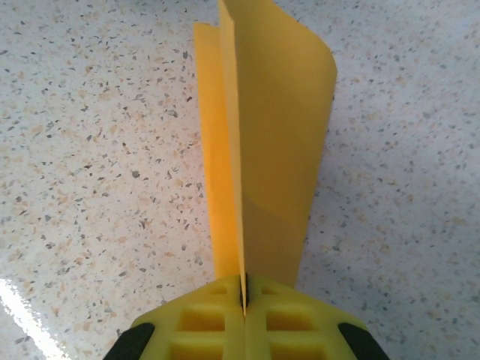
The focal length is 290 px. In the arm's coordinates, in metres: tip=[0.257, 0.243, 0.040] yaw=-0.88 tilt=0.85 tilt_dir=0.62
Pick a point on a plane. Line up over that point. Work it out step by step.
Plane: at (271, 142)
Going straight down, the gripper lands at: (238, 294)
Gap right in the image ≈ 0.014 m
Gap up in the image ≈ 0.067 m
Image right, in the arm's axes = (cos(yaw), sin(yaw)) = (cos(-0.88), sin(-0.88)) = (0.637, -0.771)
Image up, in the arm's axes = (-sin(yaw), cos(yaw)) = (0.771, 0.637)
Move = gap right · image right + gap up · image up = 0.014 · (0.637, -0.771) + 0.067 · (0.771, 0.637) = (0.061, 0.032) m
New position = tip + move = (0.257, 0.243) + (0.061, 0.032) = (0.318, 0.275) m
Distance to move = √(0.061² + 0.032²) = 0.069 m
Already lined up (within 0.02 m)? 0.069 ≥ 0.02, so no
